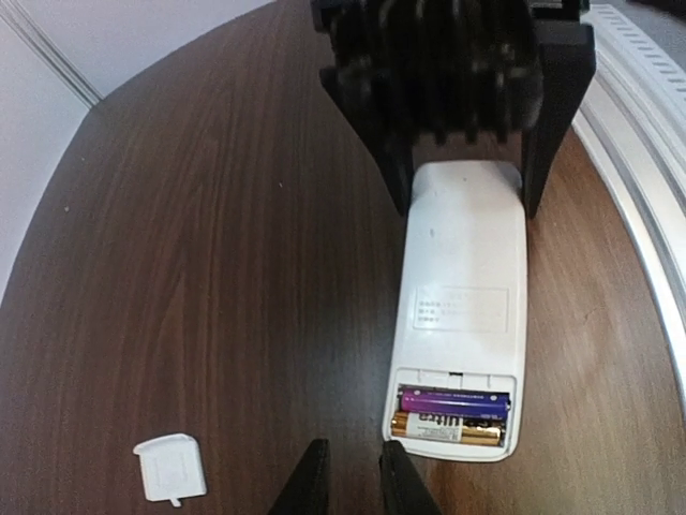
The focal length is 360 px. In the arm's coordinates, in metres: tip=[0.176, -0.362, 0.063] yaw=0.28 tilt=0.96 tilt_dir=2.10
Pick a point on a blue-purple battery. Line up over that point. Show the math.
Blue-purple battery: pixel (461, 402)
Spot straight below the gripper: (399, 452)
Offset right in the image ≈ 0.028 m
Offset up in the image ≈ 0.019 m
Image right, in the arm's axes = (cos(yaw), sin(yaw)) = (cos(0.28), sin(0.28)) = (0.961, 0.276)
Image up, in the arm's axes = (-sin(yaw), cos(yaw)) = (-0.276, 0.961)
Move = offset right × image right + offset up × image up = 0.028 × (0.961, 0.276) + 0.019 × (-0.276, 0.961) = (0.022, 0.026) m
Target = tip + move = (0.176, -0.362) + (0.022, 0.026) = (0.198, -0.336) m
Length of the move = √(0.022² + 0.026²) = 0.034 m
Lined up to begin with (within 0.02 m)? 0.034 ≥ 0.02, so no
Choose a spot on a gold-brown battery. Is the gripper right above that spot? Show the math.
Gold-brown battery: pixel (440, 428)
Spot straight below the gripper: (399, 452)
Offset right in the image ≈ 0.019 m
Offset up in the image ≈ 0.009 m
Image right, in the arm's axes = (cos(yaw), sin(yaw)) = (cos(0.28), sin(0.28)) = (0.961, 0.276)
Image up, in the arm's axes = (-sin(yaw), cos(yaw)) = (-0.276, 0.961)
Move = offset right × image right + offset up × image up = 0.019 × (0.961, 0.276) + 0.009 × (-0.276, 0.961) = (0.016, 0.014) m
Target = tip + move = (0.176, -0.362) + (0.016, 0.014) = (0.192, -0.348) m
Length of the move = √(0.016² + 0.014²) = 0.021 m
Lined up (within 0.02 m)? 0.021 ≥ 0.02, so no
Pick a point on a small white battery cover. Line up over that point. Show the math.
Small white battery cover: pixel (169, 458)
Spot straight below the gripper: (399, 452)
Offset right in the image ≈ -0.130 m
Offset up in the image ≈ -0.014 m
Image right, in the arm's axes = (cos(yaw), sin(yaw)) = (cos(0.28), sin(0.28)) = (0.961, 0.276)
Image up, in the arm's axes = (-sin(yaw), cos(yaw)) = (-0.276, 0.961)
Move = offset right × image right + offset up × image up = -0.130 × (0.961, 0.276) + (-0.014) × (-0.276, 0.961) = (-0.121, -0.049) m
Target = tip + move = (0.176, -0.362) + (-0.121, -0.049) = (0.055, -0.411) m
Length of the move = √((-0.121)² + (-0.049)²) = 0.131 m
Lined up to begin with (within 0.02 m)? 0.131 ≥ 0.02, so no
